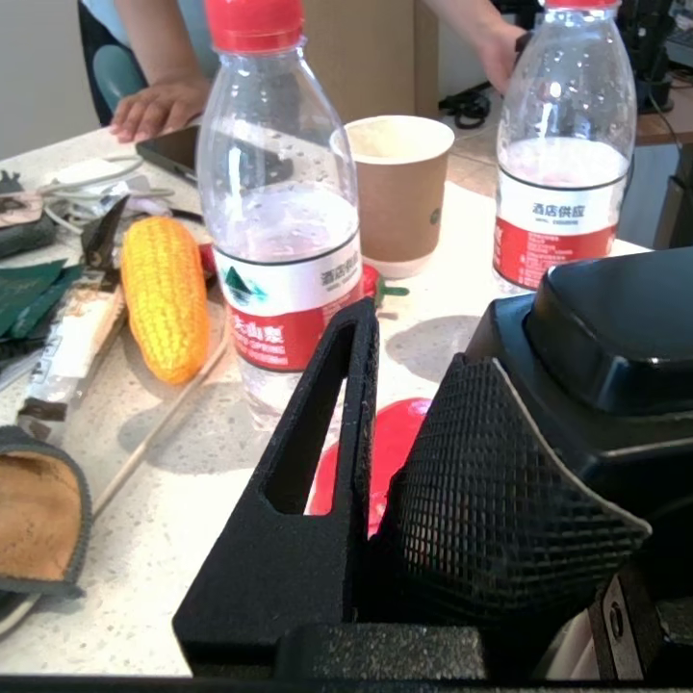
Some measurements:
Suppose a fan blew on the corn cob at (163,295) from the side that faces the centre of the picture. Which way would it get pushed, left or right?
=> left
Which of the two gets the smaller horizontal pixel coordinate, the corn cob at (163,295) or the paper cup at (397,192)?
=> the corn cob
